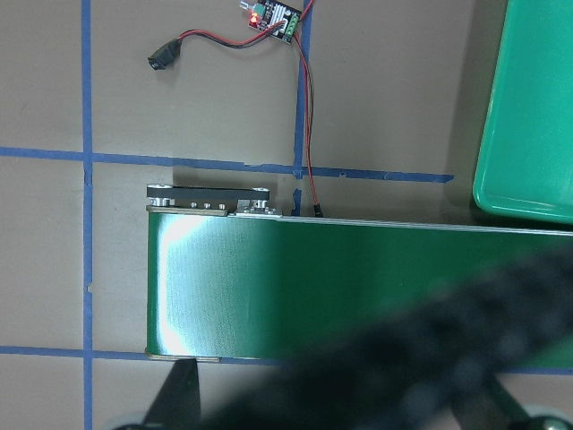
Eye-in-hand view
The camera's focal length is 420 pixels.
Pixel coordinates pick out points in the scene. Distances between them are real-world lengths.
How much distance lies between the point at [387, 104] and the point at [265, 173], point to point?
160 mm
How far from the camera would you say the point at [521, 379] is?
533 mm
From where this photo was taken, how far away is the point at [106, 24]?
451 mm
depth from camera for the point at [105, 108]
465 mm
